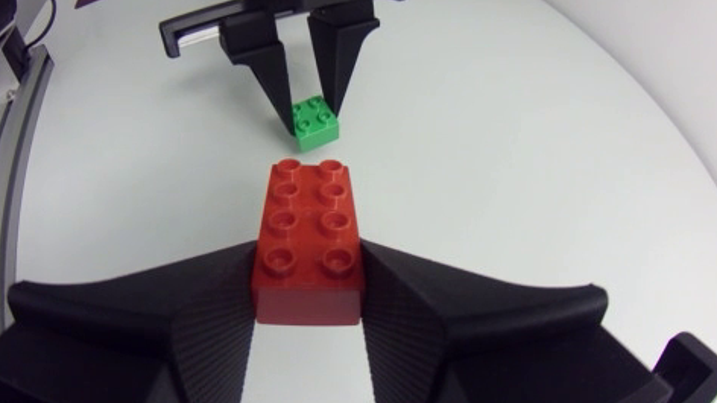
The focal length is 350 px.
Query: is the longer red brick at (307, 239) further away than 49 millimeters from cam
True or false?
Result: True.
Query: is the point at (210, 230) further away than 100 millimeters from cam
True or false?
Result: True.
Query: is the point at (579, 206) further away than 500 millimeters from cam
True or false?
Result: False.
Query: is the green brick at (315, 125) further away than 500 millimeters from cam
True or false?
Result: False.
